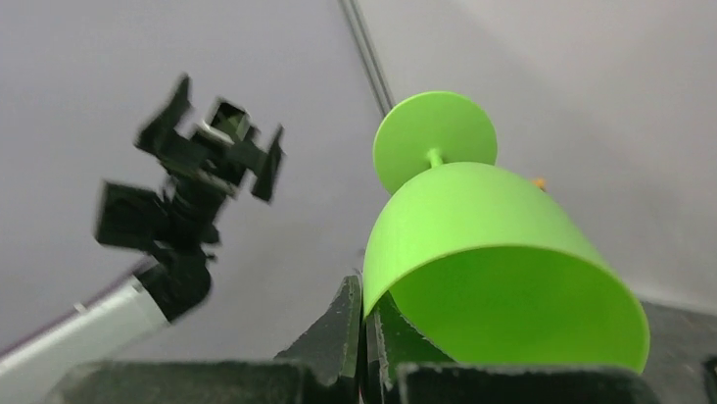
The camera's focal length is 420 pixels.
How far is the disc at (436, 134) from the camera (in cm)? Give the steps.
Real span ≈ 6.7 cm
Edge pixels: (373, 153), (489, 119)
Span in pixels = sqrt((489 - 373)^2 + (153 - 119)^2) = 121 px
Depth = focal length * real span / span in pixels = 420 * 6.7 / 121 = 23.3 cm
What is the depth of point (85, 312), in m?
0.431
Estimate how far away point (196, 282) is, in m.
0.481
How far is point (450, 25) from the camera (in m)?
0.782
